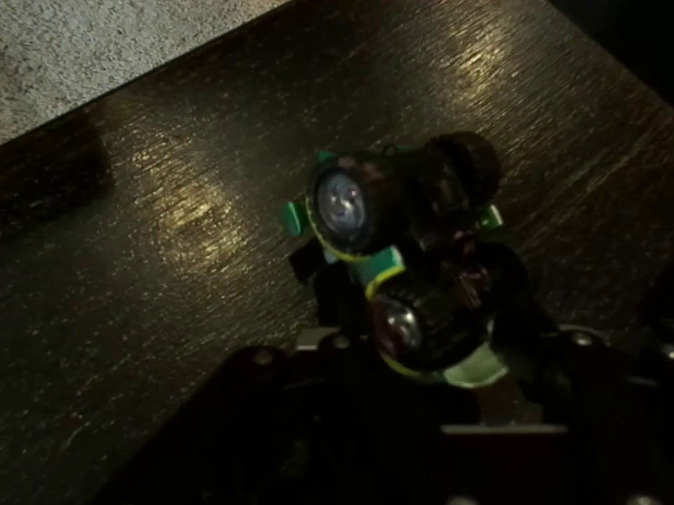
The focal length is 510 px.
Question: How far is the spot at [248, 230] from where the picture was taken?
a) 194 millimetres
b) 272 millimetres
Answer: a

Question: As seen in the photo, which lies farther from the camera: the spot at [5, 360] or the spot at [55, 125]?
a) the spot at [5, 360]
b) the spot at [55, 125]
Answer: b

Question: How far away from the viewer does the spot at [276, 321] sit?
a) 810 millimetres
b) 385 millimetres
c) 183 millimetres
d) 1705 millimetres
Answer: c

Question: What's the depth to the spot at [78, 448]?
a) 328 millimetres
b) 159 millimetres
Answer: b

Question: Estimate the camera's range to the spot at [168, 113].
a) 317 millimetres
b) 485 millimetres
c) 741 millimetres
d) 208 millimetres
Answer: d

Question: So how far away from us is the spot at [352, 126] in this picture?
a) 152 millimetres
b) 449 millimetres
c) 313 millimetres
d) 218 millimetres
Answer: d

